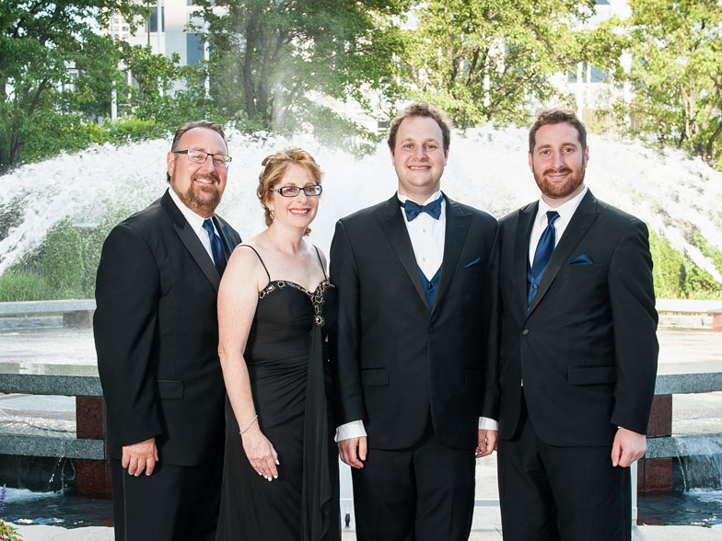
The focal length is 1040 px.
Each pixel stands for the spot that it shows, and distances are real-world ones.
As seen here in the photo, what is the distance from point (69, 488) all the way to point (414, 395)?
570 cm

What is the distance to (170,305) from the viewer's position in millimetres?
3956

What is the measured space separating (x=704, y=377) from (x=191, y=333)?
5674mm

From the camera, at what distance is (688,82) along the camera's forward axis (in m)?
28.5

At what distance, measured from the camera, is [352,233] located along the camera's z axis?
3991 mm

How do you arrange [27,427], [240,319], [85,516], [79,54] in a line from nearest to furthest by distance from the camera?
1. [240,319]
2. [85,516]
3. [27,427]
4. [79,54]

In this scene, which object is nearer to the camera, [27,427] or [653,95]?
[27,427]

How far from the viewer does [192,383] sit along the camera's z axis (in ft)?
13.0

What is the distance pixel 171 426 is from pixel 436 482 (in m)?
1.02

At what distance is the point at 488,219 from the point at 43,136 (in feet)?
77.3

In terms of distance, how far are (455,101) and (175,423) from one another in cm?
2717

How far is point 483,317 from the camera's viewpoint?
401cm

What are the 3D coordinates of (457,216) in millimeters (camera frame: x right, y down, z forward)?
(368, -203, 4000)

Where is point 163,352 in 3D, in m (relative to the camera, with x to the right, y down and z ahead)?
(-0.75, 0.31, 3.97)

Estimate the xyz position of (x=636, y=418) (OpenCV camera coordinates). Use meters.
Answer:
(0.99, 0.53, 3.73)

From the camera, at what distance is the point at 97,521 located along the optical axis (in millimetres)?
7734

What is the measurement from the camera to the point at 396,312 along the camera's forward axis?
12.8 ft

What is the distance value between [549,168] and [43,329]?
1586 cm

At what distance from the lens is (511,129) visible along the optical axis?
30903 mm

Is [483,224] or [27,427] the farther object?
[27,427]

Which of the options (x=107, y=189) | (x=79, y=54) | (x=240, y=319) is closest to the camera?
(x=240, y=319)

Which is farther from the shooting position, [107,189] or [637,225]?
[107,189]

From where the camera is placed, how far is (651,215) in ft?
84.6
